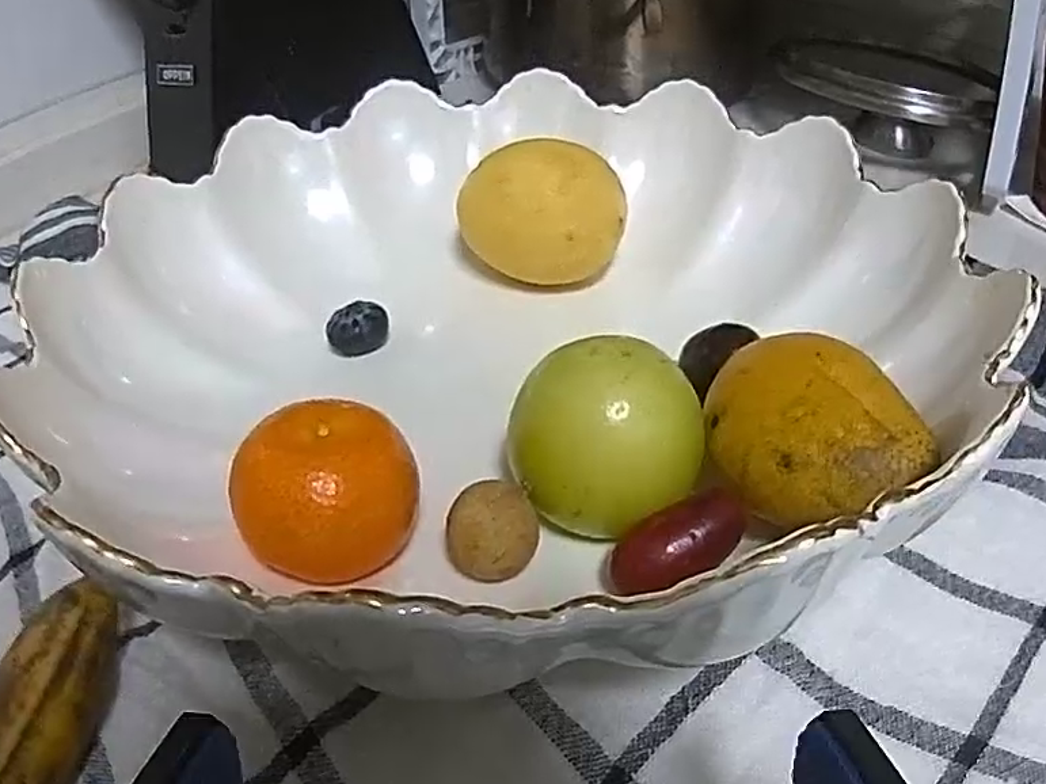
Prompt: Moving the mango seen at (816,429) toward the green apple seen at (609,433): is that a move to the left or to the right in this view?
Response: Left.

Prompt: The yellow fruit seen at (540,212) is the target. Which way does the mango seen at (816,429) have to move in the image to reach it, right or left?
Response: Left.

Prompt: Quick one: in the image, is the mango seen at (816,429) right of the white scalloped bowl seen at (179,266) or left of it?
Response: Right.

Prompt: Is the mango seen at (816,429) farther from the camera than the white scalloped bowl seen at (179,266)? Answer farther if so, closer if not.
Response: Closer.

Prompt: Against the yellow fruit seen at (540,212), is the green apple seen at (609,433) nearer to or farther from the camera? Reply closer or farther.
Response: Closer.

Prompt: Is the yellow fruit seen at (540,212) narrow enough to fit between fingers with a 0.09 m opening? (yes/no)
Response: Yes.

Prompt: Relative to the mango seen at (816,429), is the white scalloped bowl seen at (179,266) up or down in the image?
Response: Up.

